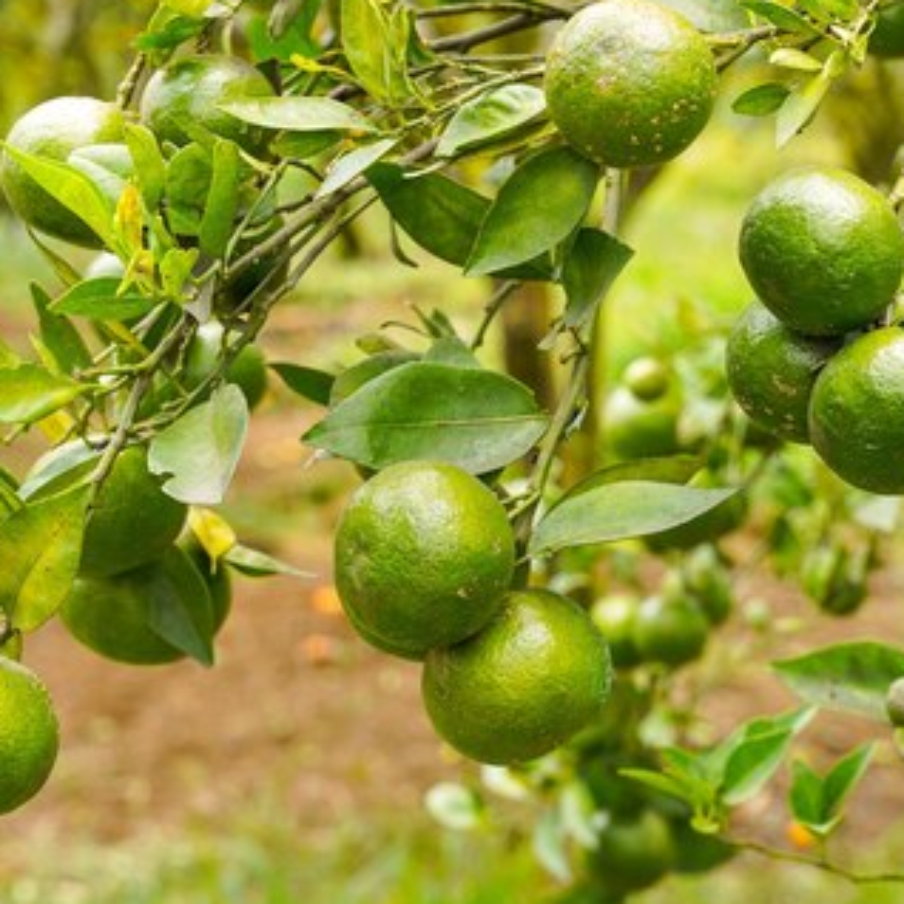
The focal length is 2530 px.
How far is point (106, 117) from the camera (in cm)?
80.5
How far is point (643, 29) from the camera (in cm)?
73.7
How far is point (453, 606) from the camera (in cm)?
74.1
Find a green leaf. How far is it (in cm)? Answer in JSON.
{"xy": [433, 419], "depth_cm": 78.2}
